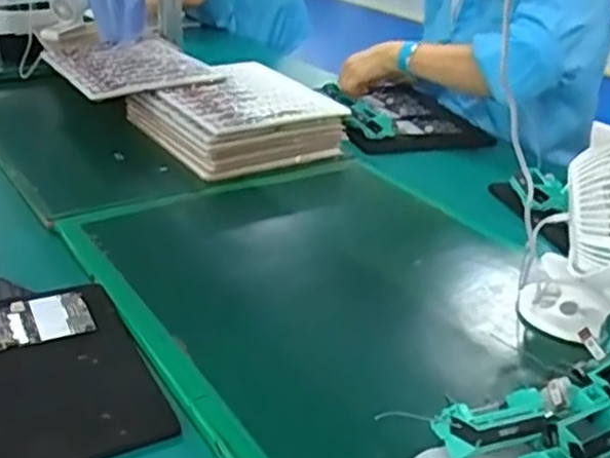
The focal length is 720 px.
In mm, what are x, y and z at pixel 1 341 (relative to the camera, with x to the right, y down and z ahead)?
(-272, 101, 621)

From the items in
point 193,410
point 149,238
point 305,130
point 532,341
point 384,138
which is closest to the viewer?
point 193,410

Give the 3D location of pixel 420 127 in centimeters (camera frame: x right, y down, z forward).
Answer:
(18.1, -15.9, 116.6)

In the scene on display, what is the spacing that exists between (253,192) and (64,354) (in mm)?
369

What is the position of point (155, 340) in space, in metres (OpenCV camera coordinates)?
(-0.141, 0.105, 0.663)

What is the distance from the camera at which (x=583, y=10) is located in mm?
1033

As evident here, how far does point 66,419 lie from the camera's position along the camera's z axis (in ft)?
1.865

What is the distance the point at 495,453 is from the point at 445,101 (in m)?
0.847

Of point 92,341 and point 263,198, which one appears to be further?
point 263,198

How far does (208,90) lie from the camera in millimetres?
1014

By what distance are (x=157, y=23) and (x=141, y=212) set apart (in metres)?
0.658

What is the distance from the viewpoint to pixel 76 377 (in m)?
0.609

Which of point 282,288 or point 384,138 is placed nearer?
point 282,288

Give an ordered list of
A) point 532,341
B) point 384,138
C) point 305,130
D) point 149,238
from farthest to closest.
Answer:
point 384,138, point 305,130, point 149,238, point 532,341

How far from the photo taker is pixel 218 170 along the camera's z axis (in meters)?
0.939

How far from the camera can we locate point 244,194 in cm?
92.1

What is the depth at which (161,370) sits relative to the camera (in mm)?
622

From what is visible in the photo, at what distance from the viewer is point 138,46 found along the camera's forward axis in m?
1.066

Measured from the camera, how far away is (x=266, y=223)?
0.881 metres

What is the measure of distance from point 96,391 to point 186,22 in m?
0.986

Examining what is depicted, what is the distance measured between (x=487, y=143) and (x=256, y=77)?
0.369m

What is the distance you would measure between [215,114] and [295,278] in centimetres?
26.1

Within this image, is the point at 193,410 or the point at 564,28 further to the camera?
the point at 564,28
